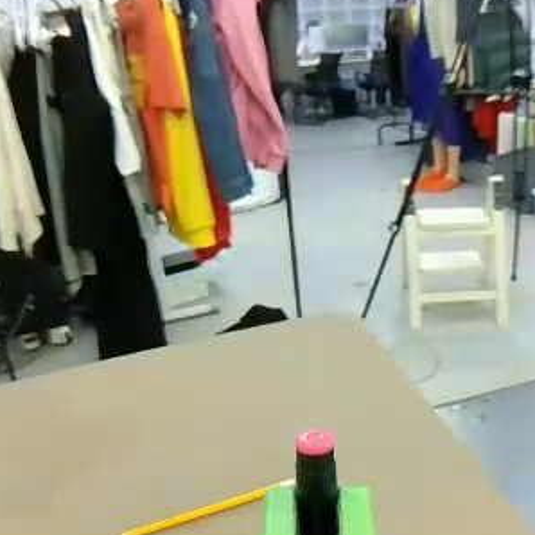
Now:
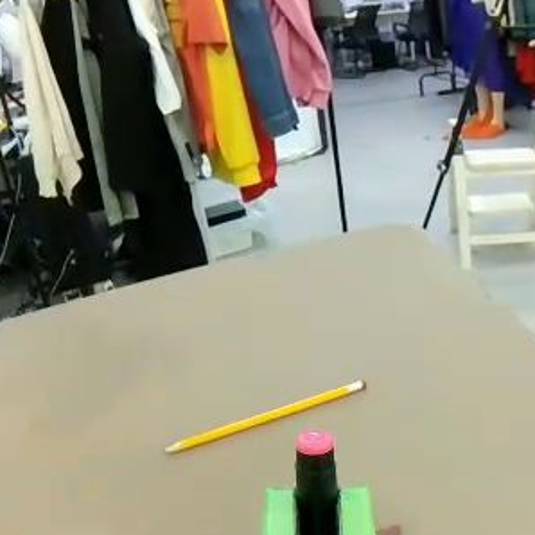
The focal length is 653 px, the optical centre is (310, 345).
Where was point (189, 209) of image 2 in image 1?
[145, 265]
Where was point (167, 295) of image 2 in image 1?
[122, 377]
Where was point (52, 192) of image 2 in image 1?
[13, 246]
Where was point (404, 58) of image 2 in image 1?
[364, 105]
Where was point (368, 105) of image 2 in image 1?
[327, 153]
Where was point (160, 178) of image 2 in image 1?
[118, 240]
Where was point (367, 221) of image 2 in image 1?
[320, 275]
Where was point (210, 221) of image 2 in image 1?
[167, 270]
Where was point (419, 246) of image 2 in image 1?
[358, 336]
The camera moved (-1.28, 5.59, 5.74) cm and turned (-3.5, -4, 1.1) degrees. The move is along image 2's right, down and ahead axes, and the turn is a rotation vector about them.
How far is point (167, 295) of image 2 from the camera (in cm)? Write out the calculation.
Same point in image 1: (122, 377)
Lens distortion: too large to triangulate
Estimated depth ~ 79.3 cm
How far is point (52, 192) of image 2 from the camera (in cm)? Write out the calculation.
Same point in image 1: (13, 246)
Lens distortion: too large to triangulate
Estimated depth ~ 173.9 cm
